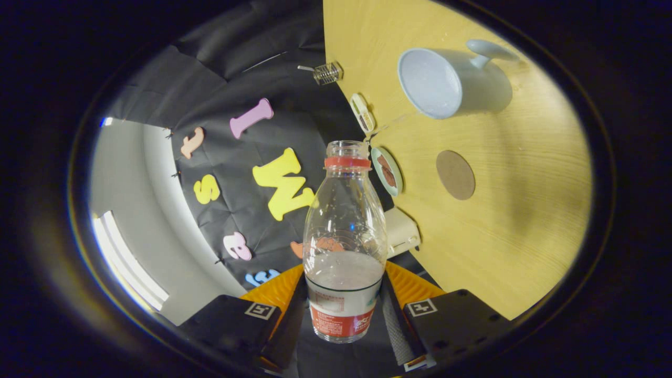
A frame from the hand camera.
Q: Seen from the camera, which is farther off, the point at (299, 196) or the point at (281, 298)?
A: The point at (299, 196) is the more distant one.
Q: Seen from the camera, which is farther off, the point at (339, 311) or the black cloth wall at pixel (220, 89)?
A: The black cloth wall at pixel (220, 89) is the more distant one.
Q: Seen from the camera, which is farther off, the point at (273, 176) or the point at (367, 263)?
A: The point at (273, 176) is the more distant one.
Q: Seen from the camera, which is farther off, the point at (373, 233) or the point at (261, 226)?
A: The point at (261, 226) is the more distant one.
Q: What's the as-the-crow-flies distance from the black cloth wall at pixel (220, 89) to the point at (281, 298) (cm)?
A: It's about 138 cm.
Q: Can you measure the point at (299, 196) to the point at (367, 263) (cm)?
A: Estimated: 81 cm.
